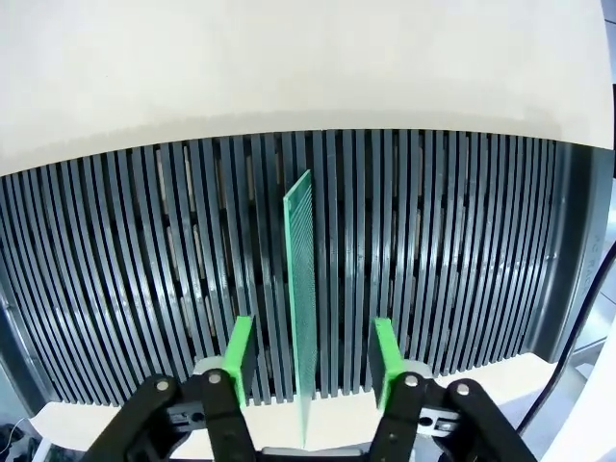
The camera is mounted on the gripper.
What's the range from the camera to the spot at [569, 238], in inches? About 8.2 in.
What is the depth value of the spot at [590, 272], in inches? Looks like 8.0 in.
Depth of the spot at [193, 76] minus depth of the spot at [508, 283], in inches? Around -2.0 in, I think.
